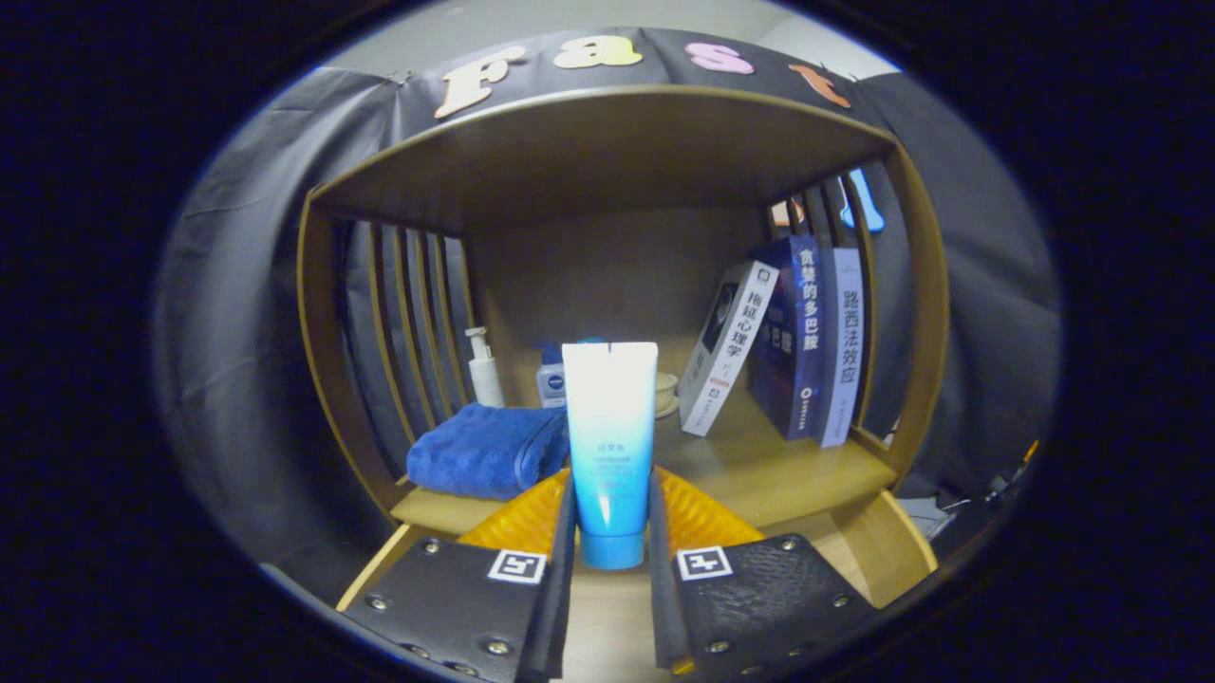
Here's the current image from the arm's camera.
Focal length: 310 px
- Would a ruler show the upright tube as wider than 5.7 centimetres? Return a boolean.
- false
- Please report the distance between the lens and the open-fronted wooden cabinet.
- 23.5 centimetres
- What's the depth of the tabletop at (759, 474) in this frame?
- 27.0 centimetres
